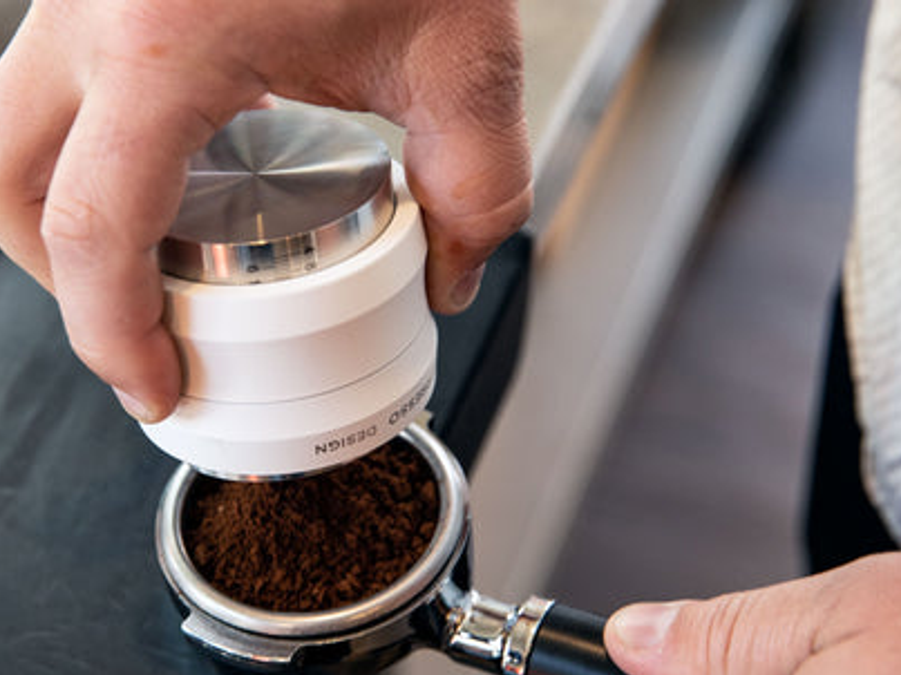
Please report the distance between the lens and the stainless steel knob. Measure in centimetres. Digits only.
35.7
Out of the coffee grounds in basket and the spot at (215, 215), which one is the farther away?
coffee grounds in basket
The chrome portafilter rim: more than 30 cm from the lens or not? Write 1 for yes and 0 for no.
1
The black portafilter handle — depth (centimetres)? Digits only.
39.7
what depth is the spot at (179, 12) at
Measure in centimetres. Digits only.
34.0
